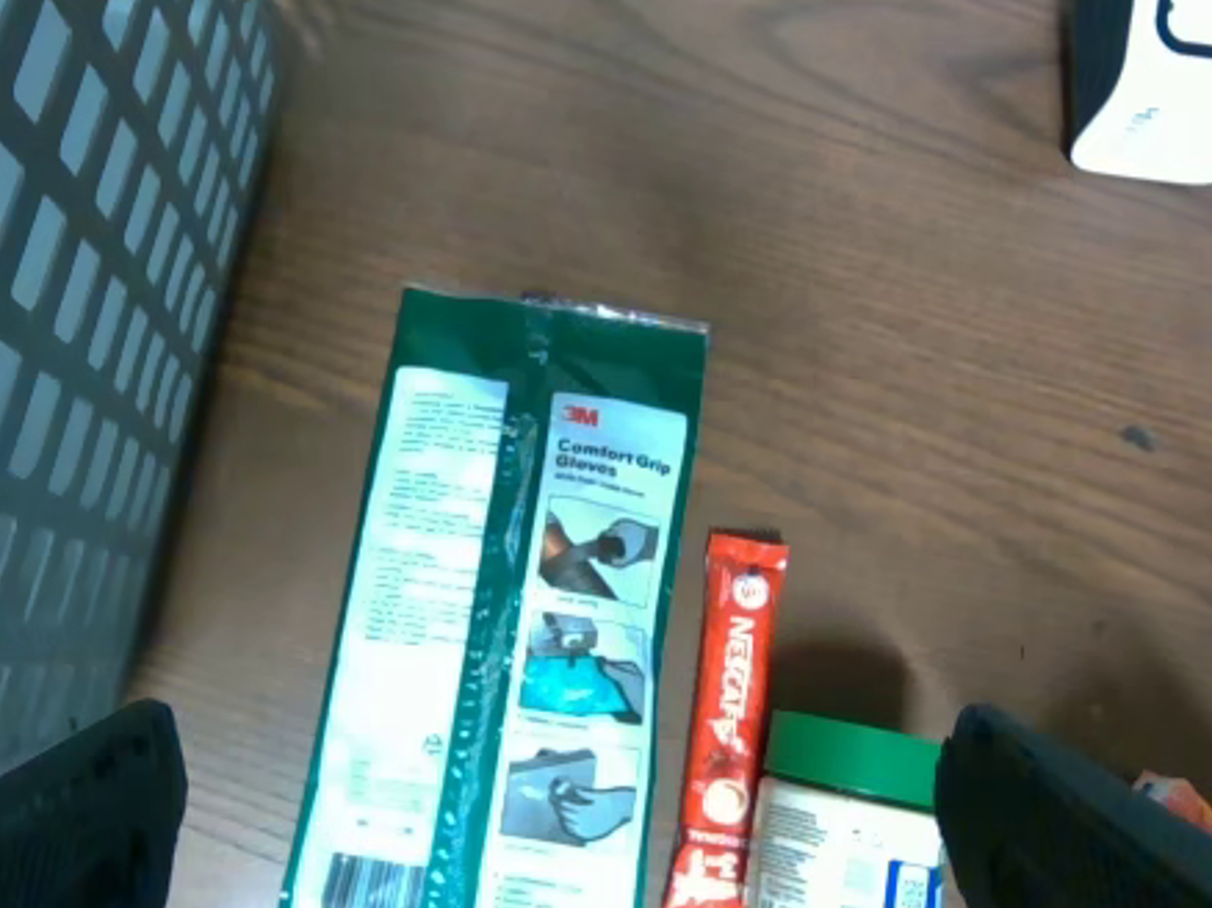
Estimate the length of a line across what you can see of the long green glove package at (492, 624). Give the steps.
True size ≈ 12.9 cm
Opposite edges: (343, 608), (659, 644)
Apparent size = √((659 - 343)² + (644 - 608)²) = 318 px
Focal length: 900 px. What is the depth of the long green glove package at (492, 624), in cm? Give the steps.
Distance from the camera = focal length · true size / apparent size = 900 · 12.9 / 318 = 36.5 cm
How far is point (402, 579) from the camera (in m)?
0.366
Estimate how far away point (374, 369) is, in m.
0.399
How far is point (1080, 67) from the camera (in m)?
0.447
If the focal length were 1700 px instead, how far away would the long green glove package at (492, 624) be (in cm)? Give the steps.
Distance from the camera = focal length · true size / apparent size = 1700 · 12.9 / 318 = 69.0 cm
